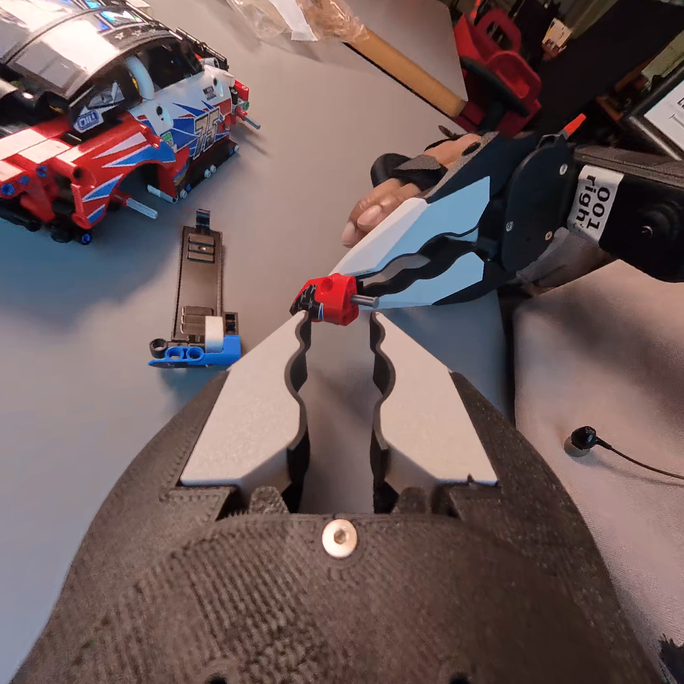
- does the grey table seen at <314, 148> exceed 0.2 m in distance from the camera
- yep
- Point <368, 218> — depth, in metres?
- About 0.172 m.
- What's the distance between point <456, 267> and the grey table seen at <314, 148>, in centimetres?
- Looks like 22.6 cm.
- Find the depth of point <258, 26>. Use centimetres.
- Maybe 36.0 cm.
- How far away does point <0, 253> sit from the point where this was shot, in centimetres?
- The depth is 13.9 cm.
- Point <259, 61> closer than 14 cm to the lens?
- nope
